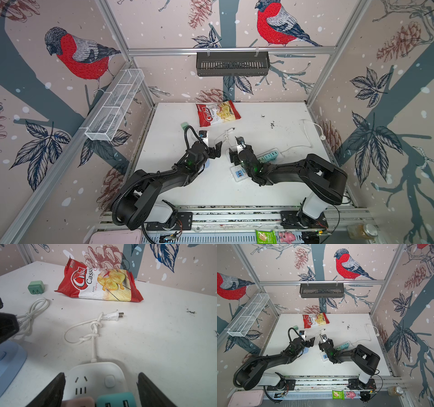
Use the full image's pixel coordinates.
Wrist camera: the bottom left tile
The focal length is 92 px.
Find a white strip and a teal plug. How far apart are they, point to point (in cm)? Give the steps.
White strip: at (92, 368), depth: about 15.4 cm
Teal plug: at (115, 401), depth: about 9.3 cm
Difference across the image: about 2.9 cm
Depth difference = 15.4 - 9.3 = 6.1 cm
Straight-line distance = sqrt(difference across the image^2 + depth difference^2) = sqrt(2.9^2 + 6.1^2) = 6.8 cm
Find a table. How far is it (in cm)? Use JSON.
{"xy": [155, 343], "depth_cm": 22.3}
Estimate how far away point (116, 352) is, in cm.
20.6
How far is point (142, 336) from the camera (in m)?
0.234
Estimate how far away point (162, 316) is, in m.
0.282
